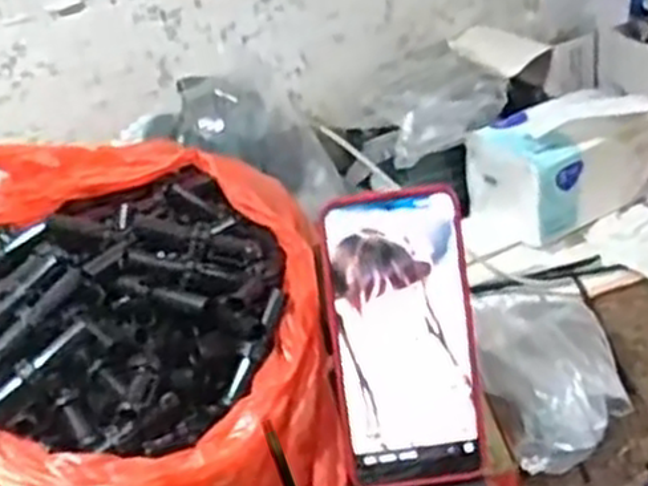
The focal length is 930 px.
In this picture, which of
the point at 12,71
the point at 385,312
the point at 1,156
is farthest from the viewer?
the point at 12,71

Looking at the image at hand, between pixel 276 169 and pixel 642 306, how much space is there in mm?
309

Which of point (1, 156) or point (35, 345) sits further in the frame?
point (1, 156)

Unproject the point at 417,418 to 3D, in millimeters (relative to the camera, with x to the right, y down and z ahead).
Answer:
(53, 99, 515)

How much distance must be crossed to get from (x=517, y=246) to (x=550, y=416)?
26.0cm

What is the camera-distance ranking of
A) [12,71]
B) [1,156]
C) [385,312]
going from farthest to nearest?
1. [12,71]
2. [1,156]
3. [385,312]

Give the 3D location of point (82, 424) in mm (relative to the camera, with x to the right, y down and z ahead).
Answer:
(-133, 101, 513)

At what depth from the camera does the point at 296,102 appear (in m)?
0.88

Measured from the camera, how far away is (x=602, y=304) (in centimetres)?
74.5

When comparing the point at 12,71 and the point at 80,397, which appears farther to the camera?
the point at 12,71

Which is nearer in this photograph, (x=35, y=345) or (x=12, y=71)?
(x=35, y=345)

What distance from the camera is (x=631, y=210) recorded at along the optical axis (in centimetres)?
80.3

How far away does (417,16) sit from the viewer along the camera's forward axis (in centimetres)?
90.0

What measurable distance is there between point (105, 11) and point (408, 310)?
0.40 metres

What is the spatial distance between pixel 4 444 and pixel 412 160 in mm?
429

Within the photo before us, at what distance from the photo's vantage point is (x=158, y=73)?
798 mm

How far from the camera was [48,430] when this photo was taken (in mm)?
511

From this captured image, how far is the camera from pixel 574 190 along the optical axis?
766 millimetres

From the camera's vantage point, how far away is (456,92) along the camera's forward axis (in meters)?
0.77

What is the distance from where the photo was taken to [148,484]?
1.545ft

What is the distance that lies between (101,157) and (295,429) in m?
0.22

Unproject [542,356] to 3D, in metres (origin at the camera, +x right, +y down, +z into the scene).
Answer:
(0.139, 0.072, 0.583)

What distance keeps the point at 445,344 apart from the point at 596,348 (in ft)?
0.59
